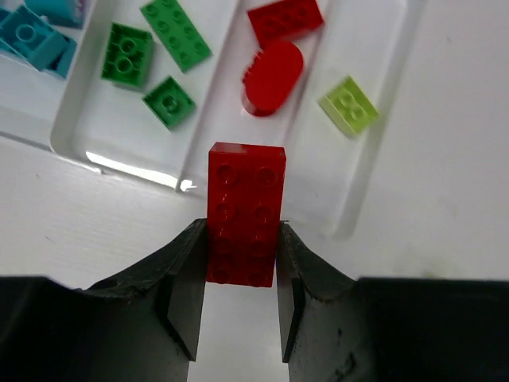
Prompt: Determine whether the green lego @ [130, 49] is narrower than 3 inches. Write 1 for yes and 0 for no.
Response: 1

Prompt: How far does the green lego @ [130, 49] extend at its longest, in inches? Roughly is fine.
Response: Around 2 inches long.

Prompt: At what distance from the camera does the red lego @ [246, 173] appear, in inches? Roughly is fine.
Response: The depth is 5 inches.

